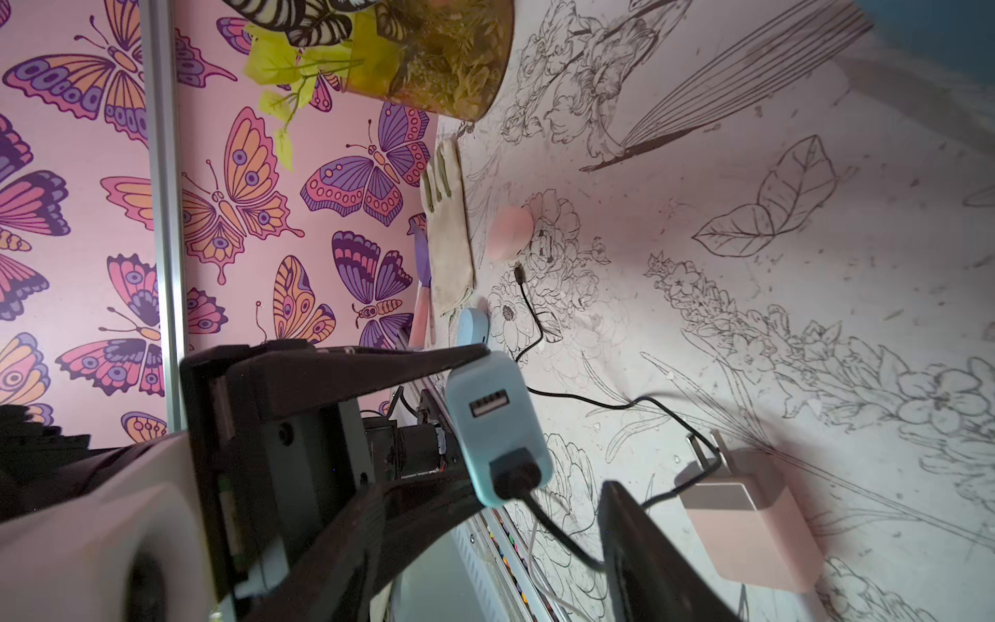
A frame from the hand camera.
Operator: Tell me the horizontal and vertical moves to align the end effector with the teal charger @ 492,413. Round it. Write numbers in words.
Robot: Right by zero centimetres; up by one centimetre.
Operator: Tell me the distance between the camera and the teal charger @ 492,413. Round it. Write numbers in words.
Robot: Eleven centimetres.
